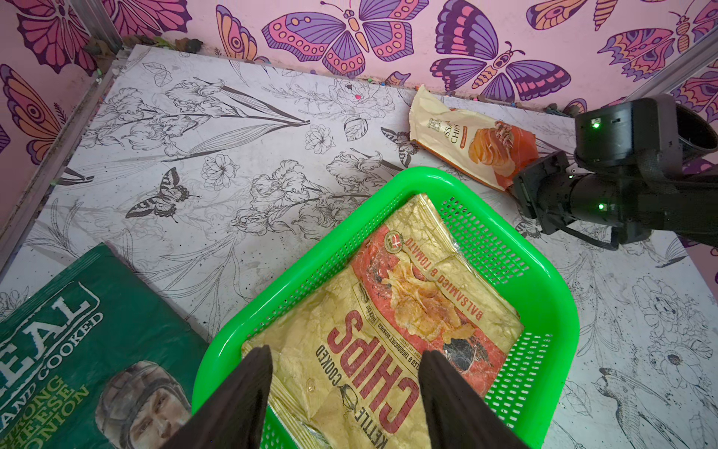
If only the right half of the picture were kept, would the part of the basket located at (524, 393) be cropped out?
no
With pixel columns counted from the left edge, is the centre column minus the basket located at (524, 393)'s column negative or positive?
negative
Gust hitting the dark green REAL bag located at (101, 353) on its centre-facing side: would it move right or left in the photo?
left
